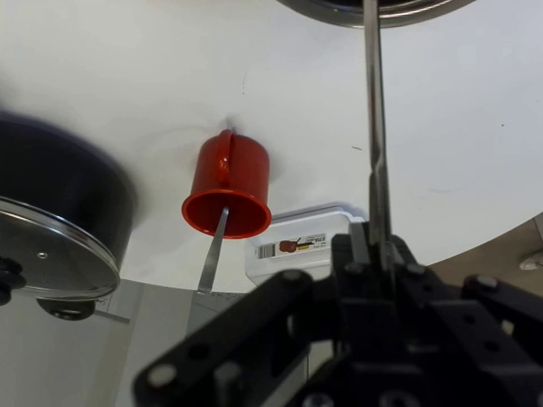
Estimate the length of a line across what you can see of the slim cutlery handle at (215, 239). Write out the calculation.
True span ~ 9.4 cm
Edges: (203, 293), (222, 209)
Span in pixels = sqrt((222 - 203)**2 + (293 - 209)**2) = 86 px
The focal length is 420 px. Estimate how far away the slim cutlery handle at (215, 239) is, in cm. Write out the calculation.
Distance = focal length * true span / span in pixels = 420 * 9.4 / 86 = 45.9 cm
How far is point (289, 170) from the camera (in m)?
0.475
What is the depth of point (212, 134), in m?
0.432
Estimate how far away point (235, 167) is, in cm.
40.1
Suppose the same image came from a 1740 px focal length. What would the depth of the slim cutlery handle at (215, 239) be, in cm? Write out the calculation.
Distance = focal length * true span / span in pixels = 1740 * 9.4 / 86 = 190.2 cm
